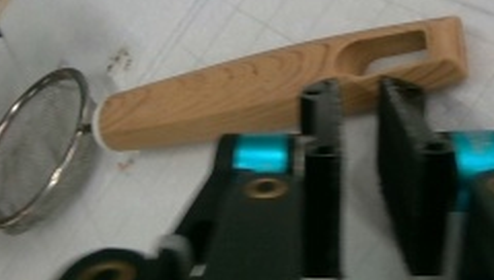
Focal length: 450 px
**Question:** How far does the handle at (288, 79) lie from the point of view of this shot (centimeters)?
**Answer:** Around 11.4 centimeters.

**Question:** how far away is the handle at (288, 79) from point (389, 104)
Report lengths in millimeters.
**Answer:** About 36 millimeters.

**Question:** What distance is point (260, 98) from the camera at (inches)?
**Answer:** 4.7 inches or so.

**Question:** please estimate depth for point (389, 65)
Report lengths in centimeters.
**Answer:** 10.8 centimeters, roughly.

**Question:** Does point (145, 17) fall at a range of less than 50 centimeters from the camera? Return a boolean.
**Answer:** True

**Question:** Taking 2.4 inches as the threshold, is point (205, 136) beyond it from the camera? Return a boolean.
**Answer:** True

